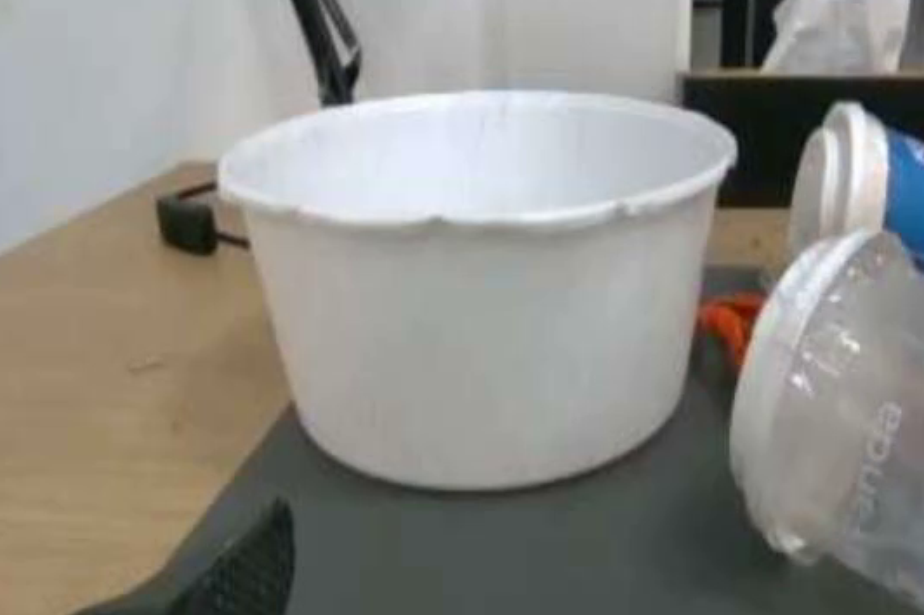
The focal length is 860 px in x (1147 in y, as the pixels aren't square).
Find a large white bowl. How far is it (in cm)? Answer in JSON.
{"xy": [478, 259], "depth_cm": 29.2}
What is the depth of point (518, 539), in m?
0.32
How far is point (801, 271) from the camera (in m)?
0.27
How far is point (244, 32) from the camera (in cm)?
78.2
